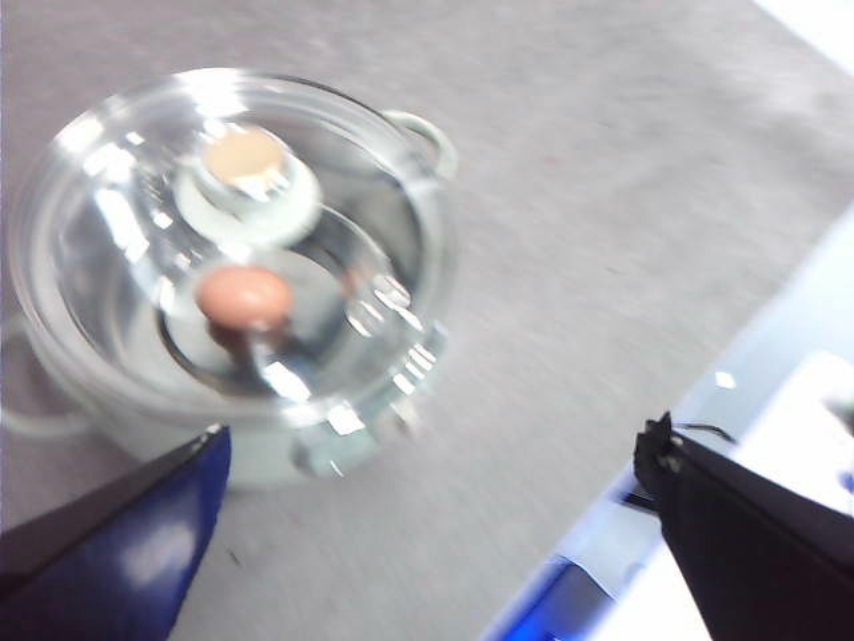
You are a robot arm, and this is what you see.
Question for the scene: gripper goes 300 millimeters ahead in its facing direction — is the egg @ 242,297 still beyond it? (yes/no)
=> no
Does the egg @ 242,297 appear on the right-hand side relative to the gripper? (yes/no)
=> no
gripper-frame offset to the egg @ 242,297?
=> 105 millimeters left, 31 millimeters down, 196 millimeters forward
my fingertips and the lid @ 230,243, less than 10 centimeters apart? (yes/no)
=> no
